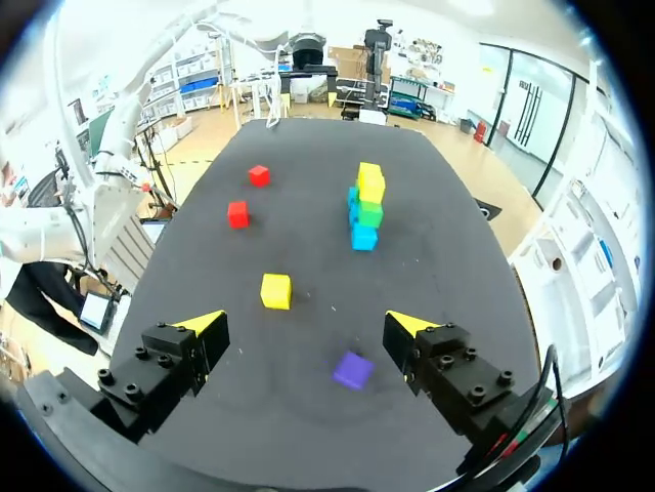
Operator: Range to the end yellow cube located at (276,286)?
1) 24.3 centimeters 2) 98.9 centimeters 3) 61.9 centimeters 4) 38.7 centimeters
Robot: 1
Operator: Width of the end yellow cube located at (276,286) please.
1) 1.9 centimeters 2) 3.4 centimeters
Robot: 2
Operator: How much distance separates the camera from the purple cube located at (353,371)?
1) 8.0 centimeters 2) 26.7 centimeters 3) 17.9 centimeters 4) 12.0 centimeters
Robot: 3
Operator: What's the z-distance of the blue cube located at (364,236) from the camera?
1) 136.5 centimeters 2) 64.0 centimeters 3) 30.0 centimeters
Robot: 3
